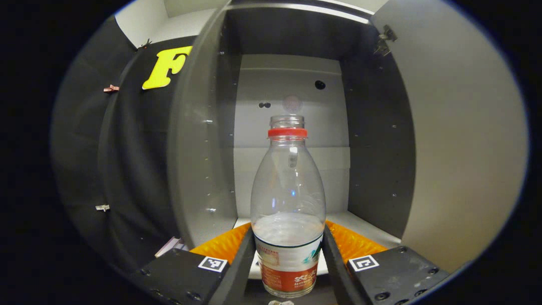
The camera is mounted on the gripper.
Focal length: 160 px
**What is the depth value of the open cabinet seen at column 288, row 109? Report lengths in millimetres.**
About 455 mm.

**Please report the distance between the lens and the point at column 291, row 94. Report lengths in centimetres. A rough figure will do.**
About 46 cm.

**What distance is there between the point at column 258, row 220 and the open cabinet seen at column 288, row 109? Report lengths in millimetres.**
About 407 mm.

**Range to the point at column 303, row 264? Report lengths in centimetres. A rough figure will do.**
About 10 cm.

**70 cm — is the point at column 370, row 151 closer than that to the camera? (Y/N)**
Y.

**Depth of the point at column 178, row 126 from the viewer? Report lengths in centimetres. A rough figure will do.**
About 15 cm.

